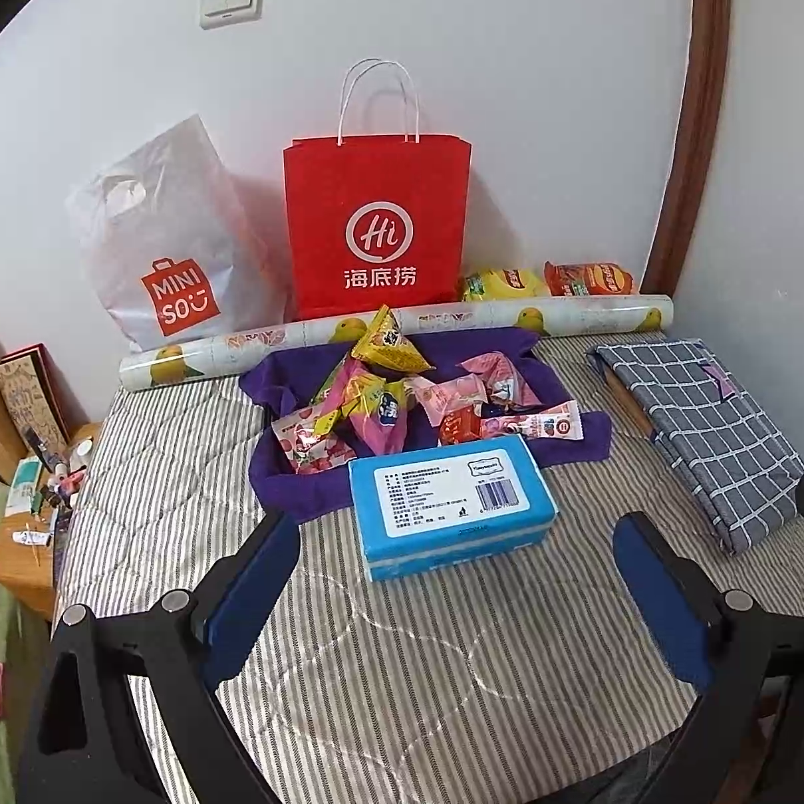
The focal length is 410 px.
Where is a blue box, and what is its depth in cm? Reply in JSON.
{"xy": [453, 505], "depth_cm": 31.0}
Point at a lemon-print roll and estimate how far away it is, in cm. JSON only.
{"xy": [468, 320], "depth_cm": 54.0}
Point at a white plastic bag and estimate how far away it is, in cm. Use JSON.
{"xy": [171, 252], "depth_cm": 36.8}
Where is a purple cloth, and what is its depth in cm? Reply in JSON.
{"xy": [304, 491], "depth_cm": 33.5}
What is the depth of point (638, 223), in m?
0.718
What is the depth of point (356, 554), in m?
0.331
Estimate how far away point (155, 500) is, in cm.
33.4
